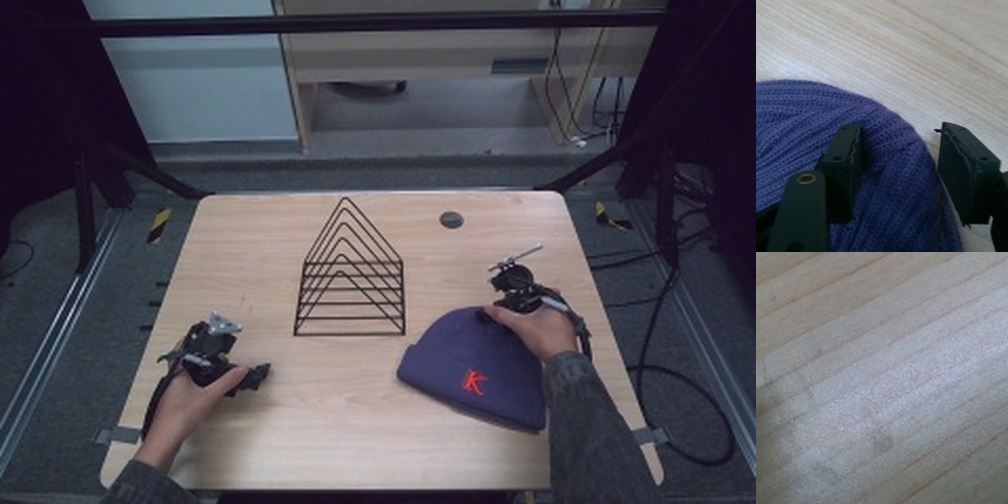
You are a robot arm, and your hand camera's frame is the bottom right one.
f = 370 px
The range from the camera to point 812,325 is 110 mm.
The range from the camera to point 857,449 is 101 mm.
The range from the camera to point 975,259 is 115 mm.
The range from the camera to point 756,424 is 103 mm.
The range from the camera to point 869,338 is 109 mm.
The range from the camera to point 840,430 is 102 mm.
